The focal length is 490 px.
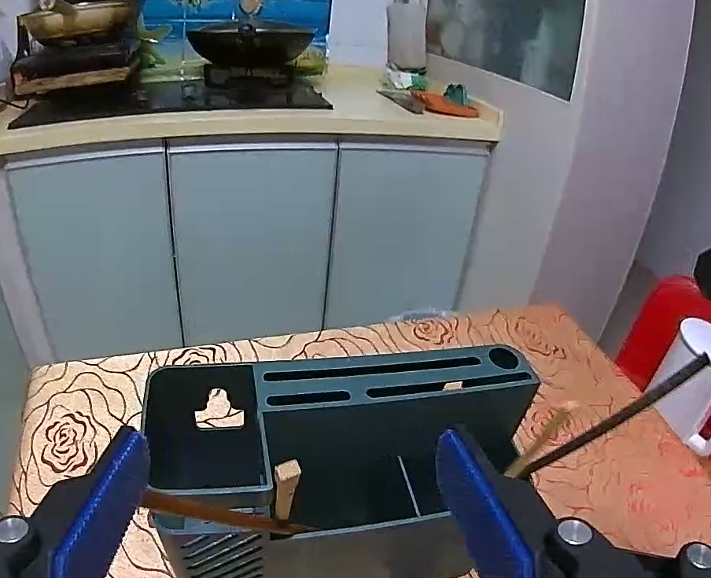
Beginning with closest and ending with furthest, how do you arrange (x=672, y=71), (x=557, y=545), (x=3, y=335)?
(x=557, y=545) → (x=672, y=71) → (x=3, y=335)

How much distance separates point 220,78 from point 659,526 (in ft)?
4.095

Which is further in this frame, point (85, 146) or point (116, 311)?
point (116, 311)

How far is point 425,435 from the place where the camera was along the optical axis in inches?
10.13

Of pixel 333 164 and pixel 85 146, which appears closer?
pixel 85 146

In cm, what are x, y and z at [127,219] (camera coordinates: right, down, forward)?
(-48.8, -15.7, 95.8)

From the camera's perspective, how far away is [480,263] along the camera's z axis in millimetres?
1222

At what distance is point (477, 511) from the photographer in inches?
3.56

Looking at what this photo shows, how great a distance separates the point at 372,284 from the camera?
4.065 feet

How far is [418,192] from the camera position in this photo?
1.127m

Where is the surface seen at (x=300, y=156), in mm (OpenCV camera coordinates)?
(-111, -281, 1001)

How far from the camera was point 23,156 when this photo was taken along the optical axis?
80.9 cm

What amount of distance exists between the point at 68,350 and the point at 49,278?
0.730 ft

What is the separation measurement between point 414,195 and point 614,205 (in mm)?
470

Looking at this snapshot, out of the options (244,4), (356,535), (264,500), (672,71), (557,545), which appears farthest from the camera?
(244,4)

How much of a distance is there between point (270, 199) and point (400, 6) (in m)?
0.788

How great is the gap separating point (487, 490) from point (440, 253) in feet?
3.862

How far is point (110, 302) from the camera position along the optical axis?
1055mm

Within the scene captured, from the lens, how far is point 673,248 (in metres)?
1.941

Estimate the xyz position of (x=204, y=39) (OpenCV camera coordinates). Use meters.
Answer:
(-0.329, -0.583, 0.978)

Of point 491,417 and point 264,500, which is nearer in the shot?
point 264,500

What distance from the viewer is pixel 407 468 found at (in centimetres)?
26.7

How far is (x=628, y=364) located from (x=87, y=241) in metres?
1.215
